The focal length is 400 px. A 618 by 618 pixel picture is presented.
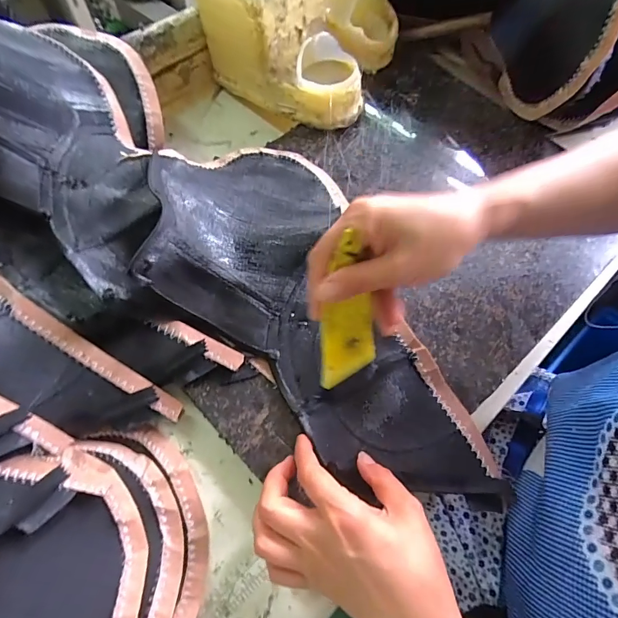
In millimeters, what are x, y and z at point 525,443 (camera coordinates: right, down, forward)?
(219, 137, 384)

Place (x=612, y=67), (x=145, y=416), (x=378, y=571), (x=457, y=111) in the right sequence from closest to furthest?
1. (x=378, y=571)
2. (x=145, y=416)
3. (x=612, y=67)
4. (x=457, y=111)

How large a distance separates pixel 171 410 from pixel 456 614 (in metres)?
0.25

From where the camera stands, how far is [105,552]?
0.926 feet

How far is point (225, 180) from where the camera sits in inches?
16.81

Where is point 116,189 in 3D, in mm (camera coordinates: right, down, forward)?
(-178, -110, 384)

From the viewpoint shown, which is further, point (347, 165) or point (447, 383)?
point (347, 165)

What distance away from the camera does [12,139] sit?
363 mm

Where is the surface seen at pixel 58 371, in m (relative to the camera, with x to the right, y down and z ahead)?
(-0.203, 0.051, 0.324)

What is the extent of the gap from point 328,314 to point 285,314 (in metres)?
0.07

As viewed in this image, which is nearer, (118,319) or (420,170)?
(118,319)

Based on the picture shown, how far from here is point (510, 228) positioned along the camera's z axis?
0.935 ft

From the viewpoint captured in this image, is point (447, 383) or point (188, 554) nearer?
point (188, 554)

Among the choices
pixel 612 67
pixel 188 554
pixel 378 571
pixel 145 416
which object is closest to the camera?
pixel 378 571

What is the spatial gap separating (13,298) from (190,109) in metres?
0.34

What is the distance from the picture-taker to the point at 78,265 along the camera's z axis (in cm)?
33.2

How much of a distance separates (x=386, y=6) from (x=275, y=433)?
1.691 feet

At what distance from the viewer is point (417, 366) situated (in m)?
0.34

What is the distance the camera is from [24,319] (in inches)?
12.84

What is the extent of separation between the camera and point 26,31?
42.9 cm

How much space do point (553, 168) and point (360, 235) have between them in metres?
0.15

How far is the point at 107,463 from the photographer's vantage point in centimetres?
31.6

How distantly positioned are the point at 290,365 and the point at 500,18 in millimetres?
472
